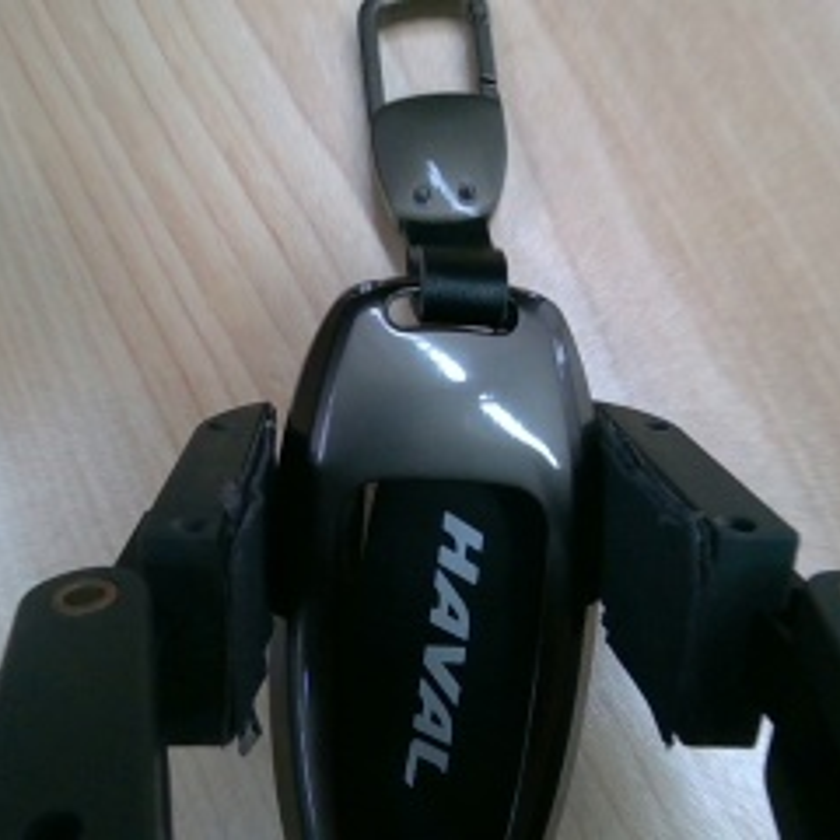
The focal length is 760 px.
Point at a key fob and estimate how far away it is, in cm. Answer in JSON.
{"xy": [432, 586], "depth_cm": 8.4}
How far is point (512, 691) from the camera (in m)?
0.084
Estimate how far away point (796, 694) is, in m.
0.066
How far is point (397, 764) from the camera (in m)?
0.084
